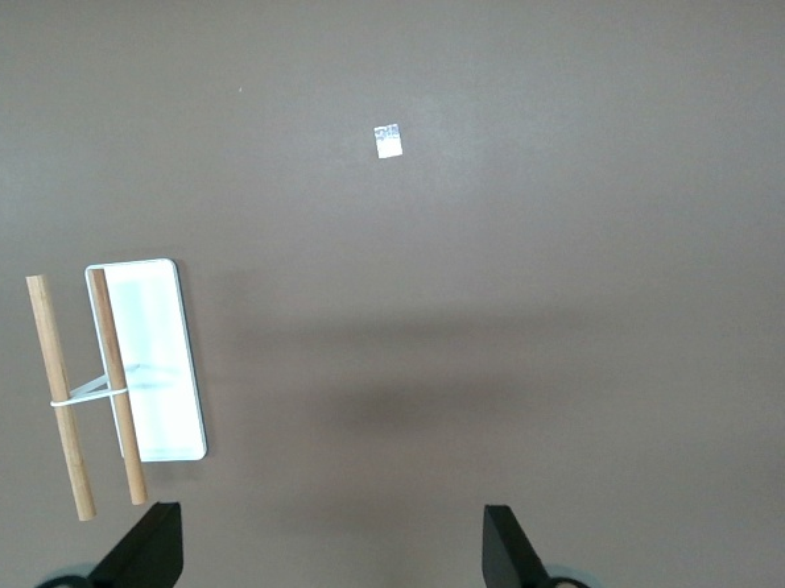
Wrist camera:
[request] Quick one: in the hand's frame, is the small white tag seen at (388, 140) up or down from the tool line, and how far?
[reply] Up 0.215 meters.
[request] Please report the left/right offset of the small white tag seen at (388, 140) from the gripper.
[reply] Right 0.031 meters.
[request] how far away is the small white tag seen at (388, 140) from the camera in this shot
[reply] 0.517 meters.
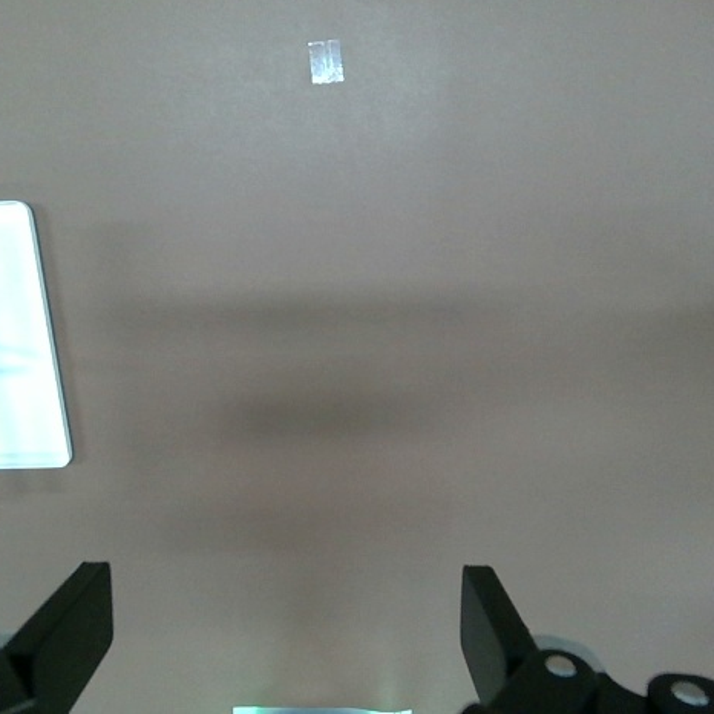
[request] Quick one: in the hand's frame, is the white tray seen at (3, 285) up or down from the tool line, and how far?
[reply] Up 0.089 meters.
[request] Please report the left/right offset of the white tray seen at (3, 285) from the gripper.
[reply] Left 0.266 meters.
[request] how far away is the white tray seen at (3, 285) from the camera in this shot
[reply] 0.503 meters.
